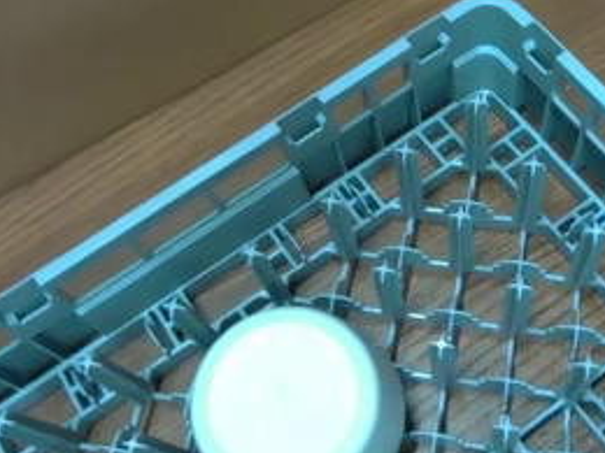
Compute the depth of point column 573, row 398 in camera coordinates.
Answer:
16.9 in
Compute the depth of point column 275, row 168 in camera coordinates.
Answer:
19.0 in
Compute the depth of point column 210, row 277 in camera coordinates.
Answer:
20.3 in
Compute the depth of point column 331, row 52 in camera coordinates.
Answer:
23.2 in
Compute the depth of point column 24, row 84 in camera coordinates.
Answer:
20.5 in
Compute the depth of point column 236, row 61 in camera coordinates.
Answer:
23.5 in
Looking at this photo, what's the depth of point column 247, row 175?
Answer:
18.7 in
